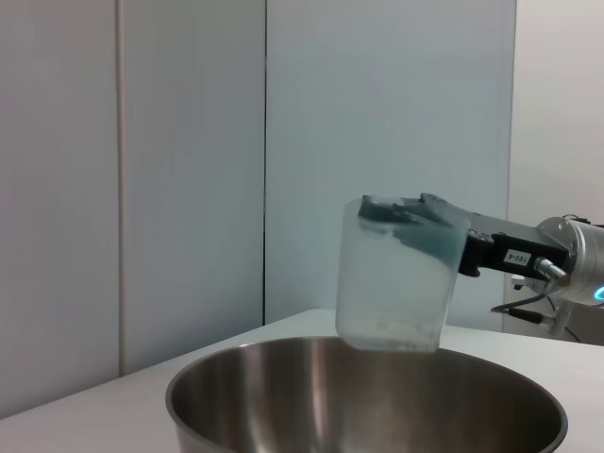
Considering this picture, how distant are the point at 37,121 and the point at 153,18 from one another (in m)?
0.21

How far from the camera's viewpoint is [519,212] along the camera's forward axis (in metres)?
2.45

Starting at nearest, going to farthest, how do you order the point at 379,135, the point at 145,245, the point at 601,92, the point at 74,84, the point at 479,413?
the point at 479,413
the point at 74,84
the point at 145,245
the point at 379,135
the point at 601,92

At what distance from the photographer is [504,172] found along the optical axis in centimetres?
81.2

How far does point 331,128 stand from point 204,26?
25.8 centimetres

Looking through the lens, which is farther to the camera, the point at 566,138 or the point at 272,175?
the point at 566,138

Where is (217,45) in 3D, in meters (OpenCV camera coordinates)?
(-0.107, -0.251, 0.791)

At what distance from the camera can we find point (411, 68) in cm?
85.3

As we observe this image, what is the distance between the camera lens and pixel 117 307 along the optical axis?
2.054 ft

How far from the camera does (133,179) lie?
63.6 cm

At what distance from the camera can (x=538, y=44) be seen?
2.36 metres

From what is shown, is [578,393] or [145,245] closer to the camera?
[578,393]

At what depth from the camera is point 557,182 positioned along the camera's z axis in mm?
2378

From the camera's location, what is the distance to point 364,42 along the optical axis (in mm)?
878

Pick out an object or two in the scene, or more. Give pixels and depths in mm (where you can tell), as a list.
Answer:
- bowl (368,401): 405 mm
- grain cup (396,274)

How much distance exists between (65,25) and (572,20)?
90.28 inches

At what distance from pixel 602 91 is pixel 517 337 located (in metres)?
1.90

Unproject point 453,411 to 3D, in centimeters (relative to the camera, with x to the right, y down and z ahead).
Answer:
(10.2, 11.9, 37.5)
